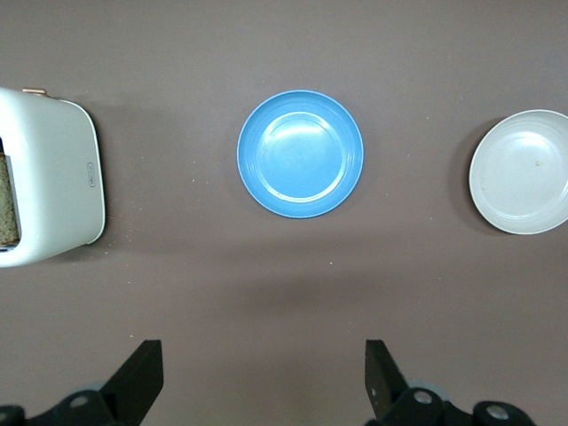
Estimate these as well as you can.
Quick one: depth of the blue plate?
Answer:
Depth: 55.7 cm.
Camera distance of the spot at (78, 252)?
Answer:
About 59.2 cm from the camera.
Give a pixel on the toaster, and its distance along the optical axis in centimeters.
Answer:
(53, 182), 44.3 cm
What's the depth of the spot at (360, 203) in this frame?
Answer:
Looks like 57.8 cm.
